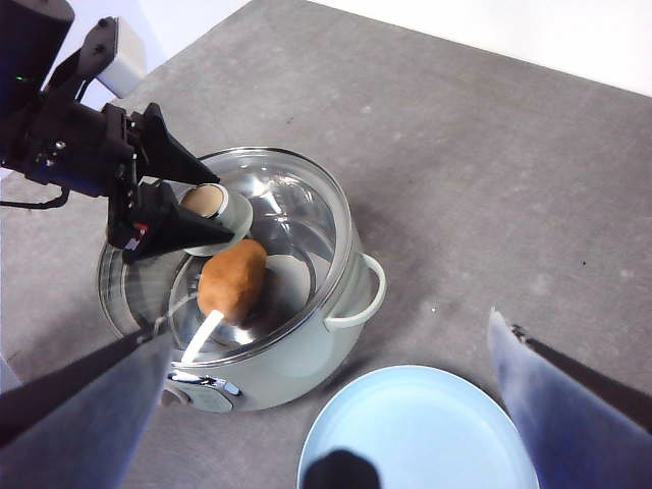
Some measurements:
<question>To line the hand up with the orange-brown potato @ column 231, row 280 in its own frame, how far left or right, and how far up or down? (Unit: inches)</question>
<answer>It's 3.8 inches to the left and 4.6 inches down in the gripper's frame.</answer>
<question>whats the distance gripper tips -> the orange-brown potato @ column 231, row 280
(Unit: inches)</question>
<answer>12.4 inches away.</answer>
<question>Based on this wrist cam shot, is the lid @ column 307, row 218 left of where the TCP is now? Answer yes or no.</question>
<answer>yes</answer>
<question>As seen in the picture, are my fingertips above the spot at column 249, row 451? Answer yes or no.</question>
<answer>Yes.</answer>
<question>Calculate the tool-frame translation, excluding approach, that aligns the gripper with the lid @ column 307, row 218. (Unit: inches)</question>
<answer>To center the lid @ column 307, row 218 on the tool axis, the gripper moves 1.1 inches to the left and 3.1 inches down.</answer>
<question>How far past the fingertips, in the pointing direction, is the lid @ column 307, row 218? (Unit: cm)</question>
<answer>I'd say 35.0 centimetres.</answer>
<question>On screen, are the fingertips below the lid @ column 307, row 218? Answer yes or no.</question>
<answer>Yes.</answer>
